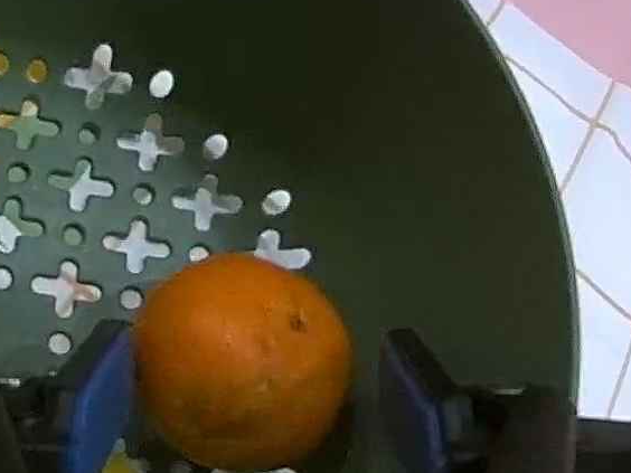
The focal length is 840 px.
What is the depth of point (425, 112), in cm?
16.8
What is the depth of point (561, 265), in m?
0.142
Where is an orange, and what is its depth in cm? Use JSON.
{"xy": [244, 351], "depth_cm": 13.1}
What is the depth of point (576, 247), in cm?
25.1
